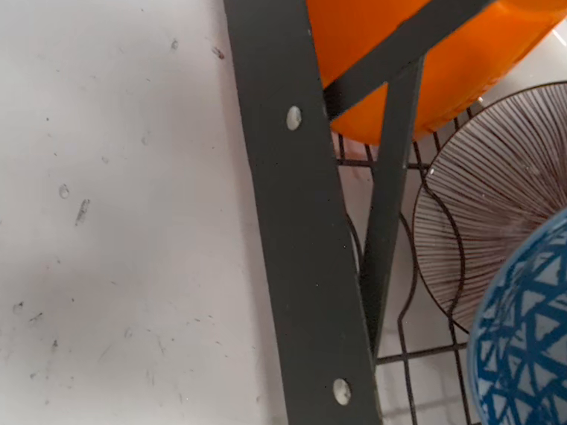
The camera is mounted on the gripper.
Operator: Quick one: depth of the surface at <206, 291>?
Robot: 22.1 centimetres
Operator: Quick one: depth of the surface at <90, 347>?
Robot: 18.4 centimetres
Operator: Quick one: depth of the surface at <220, 417>?
Robot: 20.6 centimetres
